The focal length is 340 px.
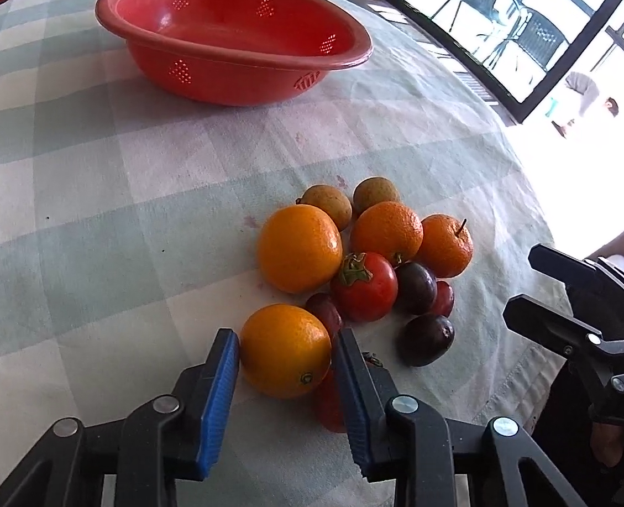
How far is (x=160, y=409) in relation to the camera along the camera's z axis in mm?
71

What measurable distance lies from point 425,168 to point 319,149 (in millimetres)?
92

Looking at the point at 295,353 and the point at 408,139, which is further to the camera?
the point at 408,139

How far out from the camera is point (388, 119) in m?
0.275

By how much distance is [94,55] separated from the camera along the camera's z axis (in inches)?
7.87

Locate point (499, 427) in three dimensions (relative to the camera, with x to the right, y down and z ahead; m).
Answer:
(0.047, 0.042, 0.067)

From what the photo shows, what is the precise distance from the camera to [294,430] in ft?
0.444

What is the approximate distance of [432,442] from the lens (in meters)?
0.063

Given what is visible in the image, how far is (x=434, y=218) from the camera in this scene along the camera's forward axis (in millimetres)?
196

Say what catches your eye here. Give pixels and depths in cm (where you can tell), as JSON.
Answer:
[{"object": "red basket", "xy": [234, 42]}, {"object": "checked tablecloth", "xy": [46, 230], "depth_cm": 13.3}, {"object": "tomato", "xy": [328, 405], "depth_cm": 12.7}]

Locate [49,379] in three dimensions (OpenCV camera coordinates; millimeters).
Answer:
(-110, 54, 106)

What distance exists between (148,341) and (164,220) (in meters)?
0.063

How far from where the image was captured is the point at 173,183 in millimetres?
174

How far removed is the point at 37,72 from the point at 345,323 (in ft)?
0.943

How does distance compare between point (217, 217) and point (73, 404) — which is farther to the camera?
point (217, 217)

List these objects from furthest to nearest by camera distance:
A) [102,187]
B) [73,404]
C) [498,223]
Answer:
1. [498,223]
2. [102,187]
3. [73,404]

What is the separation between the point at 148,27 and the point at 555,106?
330.7 centimetres

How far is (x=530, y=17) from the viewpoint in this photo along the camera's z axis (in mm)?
1576
